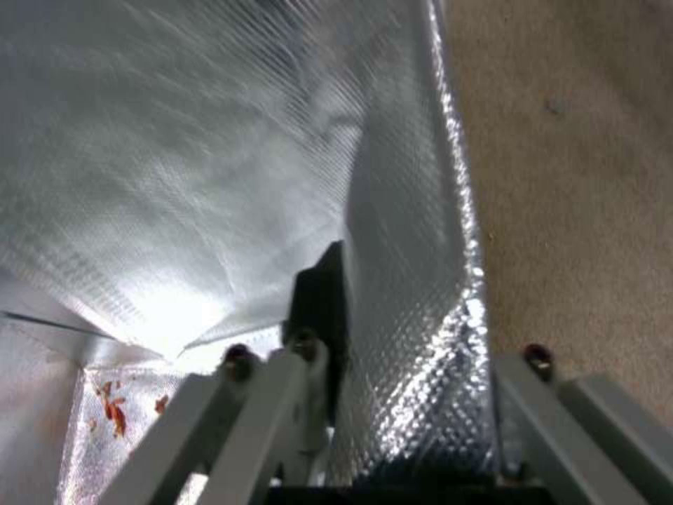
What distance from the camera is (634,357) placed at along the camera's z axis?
1.231ft

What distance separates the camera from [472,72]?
483 mm

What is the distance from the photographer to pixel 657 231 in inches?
16.87

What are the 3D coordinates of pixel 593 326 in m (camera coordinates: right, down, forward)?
(0.285, 0.061, 0.376)

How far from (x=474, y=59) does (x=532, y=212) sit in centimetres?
20.0

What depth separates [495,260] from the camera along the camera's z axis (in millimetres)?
382

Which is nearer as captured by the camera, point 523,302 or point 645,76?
point 523,302

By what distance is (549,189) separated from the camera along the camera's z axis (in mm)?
424

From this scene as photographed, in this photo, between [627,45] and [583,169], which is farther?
[627,45]

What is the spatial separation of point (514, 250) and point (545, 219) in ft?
0.20

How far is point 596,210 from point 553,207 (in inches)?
2.42

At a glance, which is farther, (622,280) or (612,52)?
(612,52)

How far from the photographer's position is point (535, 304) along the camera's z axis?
374 mm

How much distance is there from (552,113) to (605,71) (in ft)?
0.51

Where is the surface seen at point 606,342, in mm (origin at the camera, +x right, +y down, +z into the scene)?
(297, 74, 374)

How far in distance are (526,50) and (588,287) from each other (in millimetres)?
300

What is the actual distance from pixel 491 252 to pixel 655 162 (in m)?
0.31

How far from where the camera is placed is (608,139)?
48.1 cm

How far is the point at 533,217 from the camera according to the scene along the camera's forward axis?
404 mm

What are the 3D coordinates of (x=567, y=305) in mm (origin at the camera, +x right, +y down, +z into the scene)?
(256, 44, 377)

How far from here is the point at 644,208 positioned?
0.44 meters
